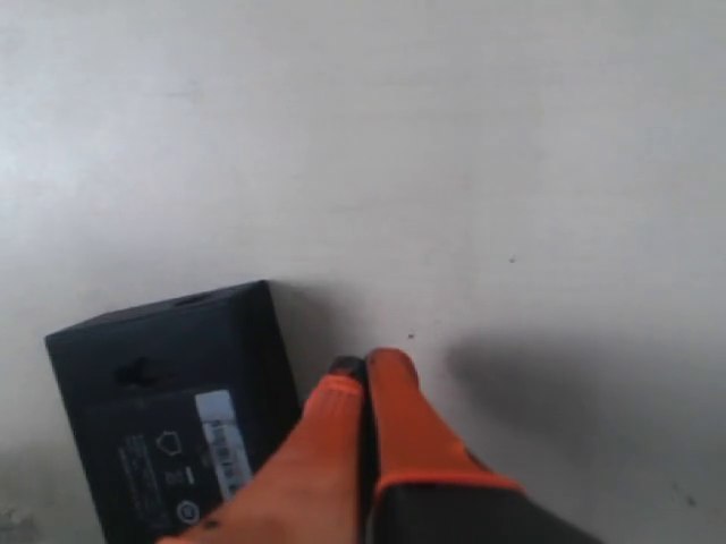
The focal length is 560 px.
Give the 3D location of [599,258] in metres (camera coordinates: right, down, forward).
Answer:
(0.061, 0.003, 0.145)

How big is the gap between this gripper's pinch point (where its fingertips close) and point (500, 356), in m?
0.050

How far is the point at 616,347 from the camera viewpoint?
0.147m

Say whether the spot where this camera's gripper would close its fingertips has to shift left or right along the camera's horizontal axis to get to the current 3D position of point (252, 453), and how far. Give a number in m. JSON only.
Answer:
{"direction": "left", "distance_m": 0.026}

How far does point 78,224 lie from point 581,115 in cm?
15.2

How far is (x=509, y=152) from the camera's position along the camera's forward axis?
14.7 cm

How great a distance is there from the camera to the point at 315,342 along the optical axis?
16.6cm

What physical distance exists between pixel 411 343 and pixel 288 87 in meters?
0.080

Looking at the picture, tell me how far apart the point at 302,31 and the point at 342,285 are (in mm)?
72

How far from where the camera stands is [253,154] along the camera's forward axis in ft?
0.534

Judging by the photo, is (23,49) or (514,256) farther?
(23,49)

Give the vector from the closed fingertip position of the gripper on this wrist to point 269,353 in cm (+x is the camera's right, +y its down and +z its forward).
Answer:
(-2.6, -0.7, 2.5)

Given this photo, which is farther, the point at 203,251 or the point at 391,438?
the point at 203,251

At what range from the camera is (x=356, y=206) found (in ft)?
0.518

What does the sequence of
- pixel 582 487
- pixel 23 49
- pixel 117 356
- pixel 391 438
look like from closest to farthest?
pixel 391 438 < pixel 117 356 < pixel 582 487 < pixel 23 49

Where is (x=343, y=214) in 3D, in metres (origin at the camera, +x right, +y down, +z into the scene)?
(-0.005, -0.010, 0.159)

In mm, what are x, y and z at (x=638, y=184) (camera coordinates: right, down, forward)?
(69, -16, 141)

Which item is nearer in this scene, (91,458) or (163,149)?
(91,458)

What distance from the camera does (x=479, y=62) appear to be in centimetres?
14.5

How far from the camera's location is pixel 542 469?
0.156 meters

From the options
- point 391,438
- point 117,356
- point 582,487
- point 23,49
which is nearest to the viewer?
point 391,438

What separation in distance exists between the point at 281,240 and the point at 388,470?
0.099 metres

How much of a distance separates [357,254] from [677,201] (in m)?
0.083

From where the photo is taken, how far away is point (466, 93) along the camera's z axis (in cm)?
14.7

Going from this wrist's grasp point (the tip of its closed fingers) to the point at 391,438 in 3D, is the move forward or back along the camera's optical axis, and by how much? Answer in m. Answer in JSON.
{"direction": "back", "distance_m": 0.036}

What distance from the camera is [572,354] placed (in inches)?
5.89

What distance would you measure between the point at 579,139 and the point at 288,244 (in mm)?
84
